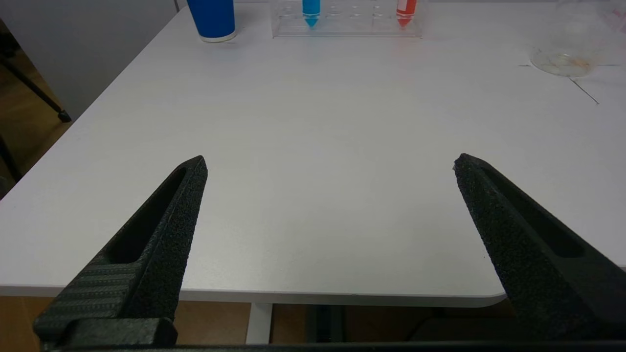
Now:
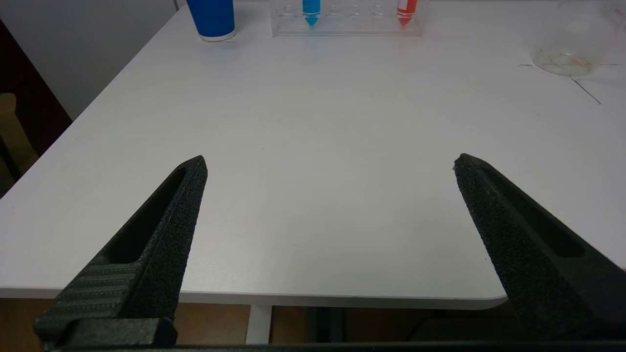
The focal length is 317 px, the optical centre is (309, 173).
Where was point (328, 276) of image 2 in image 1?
[328, 274]
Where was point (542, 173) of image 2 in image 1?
[540, 172]
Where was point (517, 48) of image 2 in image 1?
[516, 48]
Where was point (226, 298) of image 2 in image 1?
[226, 297]
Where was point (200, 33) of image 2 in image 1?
[201, 34]
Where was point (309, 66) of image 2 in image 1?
[309, 67]
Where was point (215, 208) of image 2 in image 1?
[216, 207]
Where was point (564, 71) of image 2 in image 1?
[562, 72]
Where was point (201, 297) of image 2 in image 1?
[202, 294]
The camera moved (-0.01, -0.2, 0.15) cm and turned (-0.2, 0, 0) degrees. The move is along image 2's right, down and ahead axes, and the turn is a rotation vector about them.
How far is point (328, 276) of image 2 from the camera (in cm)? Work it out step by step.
In image 1: (328, 274)
Lens distortion: small
Corrected for the turn = (328, 274) rotated by (0.2, 0, 0) degrees = (328, 273)
Disparity in y = 273 - 276 = -3 px, too small to triangulate
Estimated depth ≈ 25.1 cm
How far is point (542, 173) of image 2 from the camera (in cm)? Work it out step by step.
In image 1: (540, 172)
Lens distortion: small
Corrected for the turn = (540, 172) rotated by (0.2, 0, 0) degrees = (540, 171)
Disparity in x = 540 - 542 = -2 px, too small to triangulate
Estimated depth ≈ 32.3 cm
